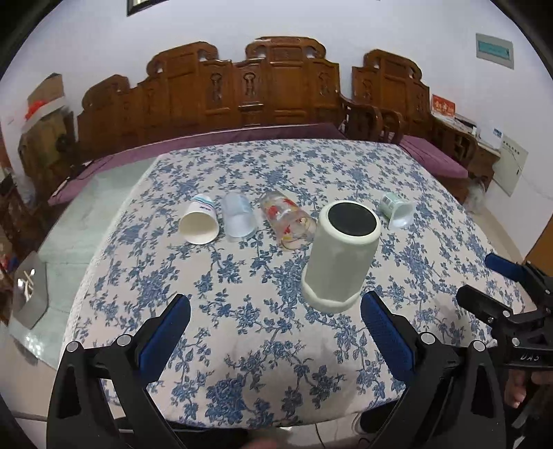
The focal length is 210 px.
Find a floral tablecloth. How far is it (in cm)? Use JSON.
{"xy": [242, 345], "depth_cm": 24.3}
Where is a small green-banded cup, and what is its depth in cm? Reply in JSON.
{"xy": [397, 209], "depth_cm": 36.7}
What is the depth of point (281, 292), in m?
0.301
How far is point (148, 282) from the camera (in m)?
0.307
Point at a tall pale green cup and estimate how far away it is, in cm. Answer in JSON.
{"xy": [340, 254], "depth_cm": 20.2}
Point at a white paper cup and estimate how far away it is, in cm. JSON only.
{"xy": [199, 225], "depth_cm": 35.4}
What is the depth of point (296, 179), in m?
0.524
